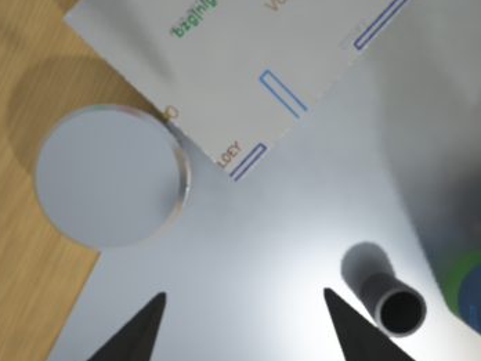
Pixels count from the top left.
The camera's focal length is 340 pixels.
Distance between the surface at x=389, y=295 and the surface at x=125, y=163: 18.4 centimeters
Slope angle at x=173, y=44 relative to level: 0 degrees
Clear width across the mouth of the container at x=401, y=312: 3.0 centimeters
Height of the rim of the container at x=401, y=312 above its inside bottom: 2.6 centimeters
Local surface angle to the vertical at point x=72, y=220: 90 degrees
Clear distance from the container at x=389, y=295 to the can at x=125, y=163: 14.1 centimeters
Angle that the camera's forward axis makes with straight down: 9 degrees
